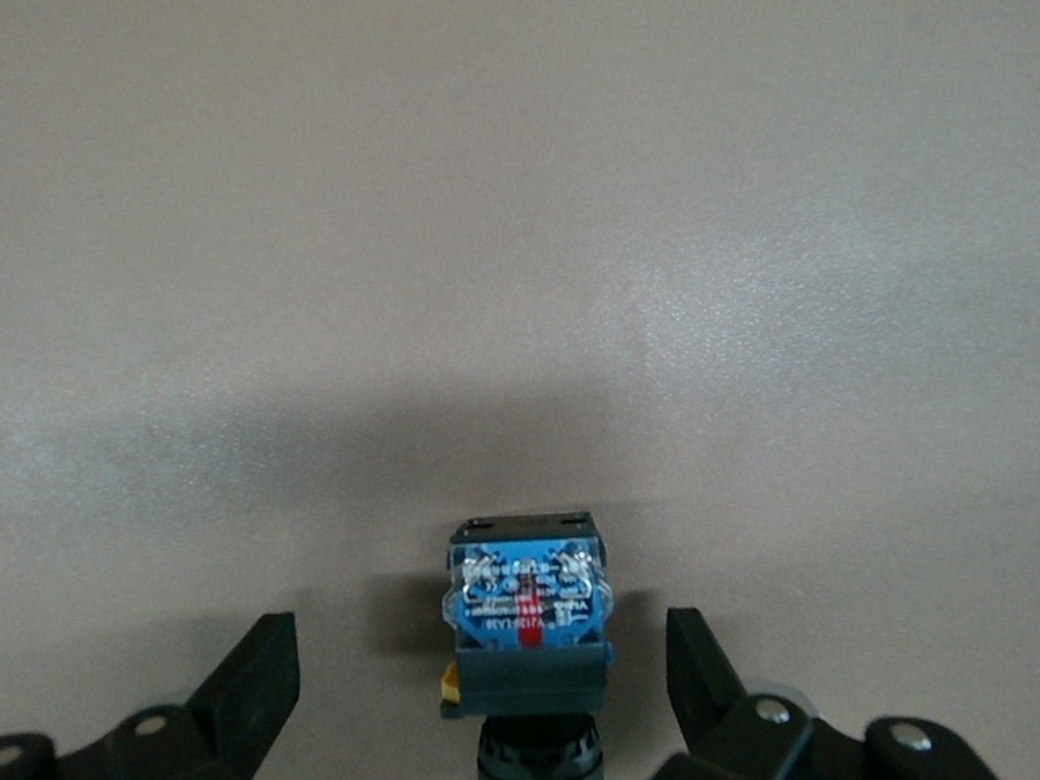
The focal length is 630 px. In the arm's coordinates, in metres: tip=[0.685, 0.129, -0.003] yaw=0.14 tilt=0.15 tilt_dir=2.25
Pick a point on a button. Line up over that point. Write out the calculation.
Button: at (528, 628)
Going straight down, the gripper lands at: (482, 621)
Offset right in the image ≈ 0.014 m
Offset up in the image ≈ 0.008 m
Image right, in the arm's axes = (cos(yaw), sin(yaw)) = (cos(0.14), sin(0.14)) = (0.990, 0.140)
Image up, in the arm's axes = (-sin(yaw), cos(yaw)) = (-0.140, 0.990)
Move = offset right × image right + offset up × image up = 0.014 × (0.990, 0.140) + 0.008 × (-0.140, 0.990) = (0.013, 0.010) m
Target = tip + move = (0.685, 0.129) + (0.013, 0.010) = (0.698, 0.139) m
Length of the move = √(0.013² + 0.010²) = 0.016 m
Already lined up (within 0.02 m)? 0.016 < 0.02, so yes
